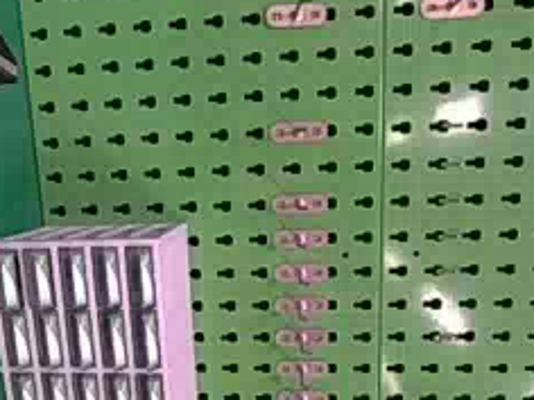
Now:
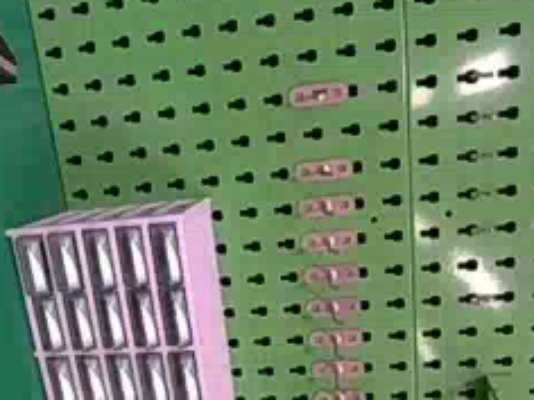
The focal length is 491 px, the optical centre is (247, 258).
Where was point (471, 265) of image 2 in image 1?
[436, 304]
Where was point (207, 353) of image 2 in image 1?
[174, 378]
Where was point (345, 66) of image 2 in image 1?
[325, 107]
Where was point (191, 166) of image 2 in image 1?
[170, 191]
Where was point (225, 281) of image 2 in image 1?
[196, 306]
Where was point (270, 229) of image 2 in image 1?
[244, 257]
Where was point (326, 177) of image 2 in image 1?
[302, 211]
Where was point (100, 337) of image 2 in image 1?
[68, 356]
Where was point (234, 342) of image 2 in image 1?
[201, 367]
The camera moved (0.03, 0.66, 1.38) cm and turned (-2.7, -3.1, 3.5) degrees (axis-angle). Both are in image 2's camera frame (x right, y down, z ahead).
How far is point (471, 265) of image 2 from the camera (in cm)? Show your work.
Same point in image 1: (436, 304)
Lens distortion: small
Without the rotation = (436, 304) rotated by (2.7, 3.1, -3.5) degrees = (468, 269)
Shift in y = 269 − 265 = 4 px, too small to triangulate
Depth by eye ≈ 69.9 cm
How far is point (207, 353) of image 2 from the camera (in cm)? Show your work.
Same point in image 1: (174, 378)
Lens distortion: small
Without the rotation = (174, 378) rotated by (2.7, 3.1, -3.5) degrees = (208, 356)
Shift in y = 356 − 353 = 3 px, too small to triangulate
Depth by eye ≈ 63.1 cm
